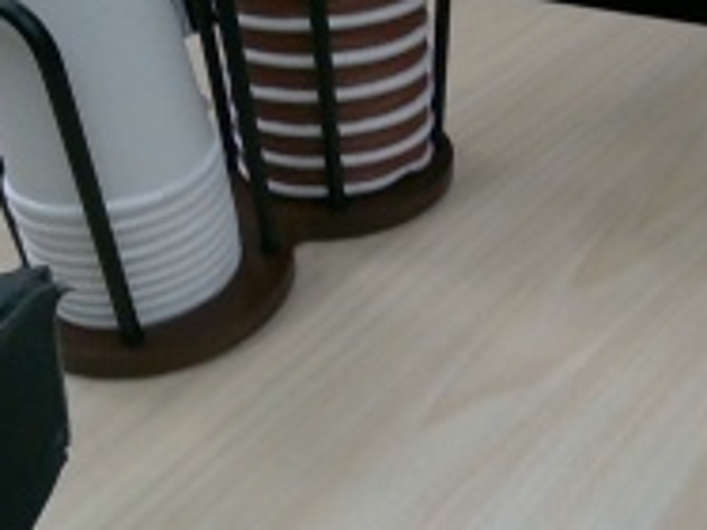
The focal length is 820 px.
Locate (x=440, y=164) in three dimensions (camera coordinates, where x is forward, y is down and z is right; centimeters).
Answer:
(35.3, -4.3, 3.7)

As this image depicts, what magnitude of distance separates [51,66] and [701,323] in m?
0.22

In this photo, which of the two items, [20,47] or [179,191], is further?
[179,191]

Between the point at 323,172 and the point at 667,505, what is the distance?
0.17m

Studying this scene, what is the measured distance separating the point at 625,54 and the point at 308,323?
280 millimetres

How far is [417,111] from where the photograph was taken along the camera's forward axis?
1.086 ft

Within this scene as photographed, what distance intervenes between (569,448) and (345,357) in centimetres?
7.8

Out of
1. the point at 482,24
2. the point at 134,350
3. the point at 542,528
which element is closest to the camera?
the point at 542,528

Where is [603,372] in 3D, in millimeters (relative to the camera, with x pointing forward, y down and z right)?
(261, 34, 79)

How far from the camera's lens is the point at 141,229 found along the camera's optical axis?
258 mm

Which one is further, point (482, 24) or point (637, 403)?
point (482, 24)

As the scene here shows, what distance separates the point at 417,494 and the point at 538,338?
0.08 metres

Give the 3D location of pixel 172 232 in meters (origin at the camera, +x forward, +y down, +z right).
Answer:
(0.265, -0.011, -0.059)

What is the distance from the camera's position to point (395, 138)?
32.8 cm

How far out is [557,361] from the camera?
267 mm

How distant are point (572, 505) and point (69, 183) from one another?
0.562ft

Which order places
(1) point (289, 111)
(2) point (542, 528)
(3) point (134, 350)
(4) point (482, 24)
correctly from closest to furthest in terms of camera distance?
(2) point (542, 528) → (3) point (134, 350) → (1) point (289, 111) → (4) point (482, 24)

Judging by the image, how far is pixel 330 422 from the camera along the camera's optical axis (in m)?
0.25

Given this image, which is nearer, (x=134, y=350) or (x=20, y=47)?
(x=20, y=47)

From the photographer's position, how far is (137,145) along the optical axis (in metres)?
0.25

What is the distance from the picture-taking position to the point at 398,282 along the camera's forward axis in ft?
1.01

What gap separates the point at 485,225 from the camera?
1.099 ft

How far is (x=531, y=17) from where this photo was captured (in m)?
0.53
